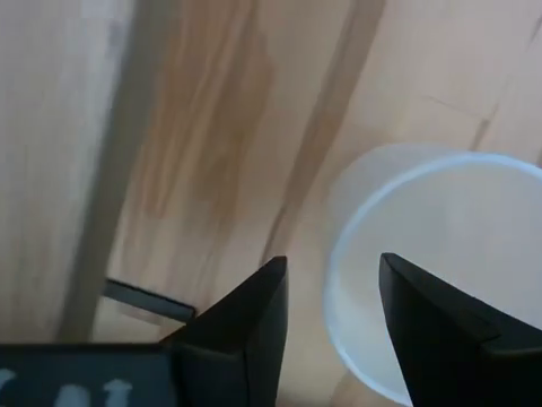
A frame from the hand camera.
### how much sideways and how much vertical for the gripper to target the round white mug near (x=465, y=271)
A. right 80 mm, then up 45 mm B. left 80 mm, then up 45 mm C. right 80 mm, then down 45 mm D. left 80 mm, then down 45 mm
C.

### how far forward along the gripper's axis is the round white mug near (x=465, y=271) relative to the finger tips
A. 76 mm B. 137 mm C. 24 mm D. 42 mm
A.

